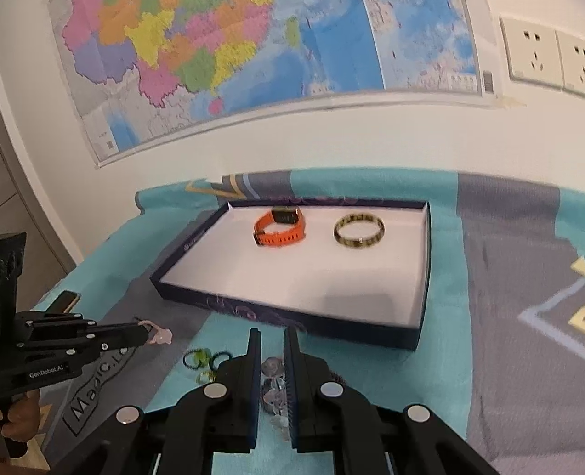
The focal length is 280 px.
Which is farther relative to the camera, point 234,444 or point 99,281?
point 99,281

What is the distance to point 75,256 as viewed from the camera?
1182mm

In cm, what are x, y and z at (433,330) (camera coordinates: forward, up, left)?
(20.5, -7.5, -12.0)

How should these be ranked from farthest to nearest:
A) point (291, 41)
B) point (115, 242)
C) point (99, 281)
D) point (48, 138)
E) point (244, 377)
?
1. point (48, 138)
2. point (115, 242)
3. point (99, 281)
4. point (291, 41)
5. point (244, 377)

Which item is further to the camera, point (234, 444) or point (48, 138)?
point (48, 138)

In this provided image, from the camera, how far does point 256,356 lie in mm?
93

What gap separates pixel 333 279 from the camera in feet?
0.926

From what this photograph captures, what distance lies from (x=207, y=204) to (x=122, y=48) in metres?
0.409

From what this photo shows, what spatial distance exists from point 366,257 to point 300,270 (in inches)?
2.89

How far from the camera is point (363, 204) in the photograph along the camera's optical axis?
13.70 inches

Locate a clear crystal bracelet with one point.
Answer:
(273, 381)

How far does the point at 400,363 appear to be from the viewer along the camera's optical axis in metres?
0.189

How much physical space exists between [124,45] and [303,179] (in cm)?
48.1

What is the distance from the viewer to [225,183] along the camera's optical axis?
0.504 meters

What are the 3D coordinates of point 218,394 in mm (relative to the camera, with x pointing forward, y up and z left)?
(70, -45, 21)

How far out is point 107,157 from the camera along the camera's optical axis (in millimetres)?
642

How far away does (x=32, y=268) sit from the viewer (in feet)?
3.112

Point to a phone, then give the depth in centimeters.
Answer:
(65,301), 35.6 centimeters

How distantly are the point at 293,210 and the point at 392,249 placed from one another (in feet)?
0.454
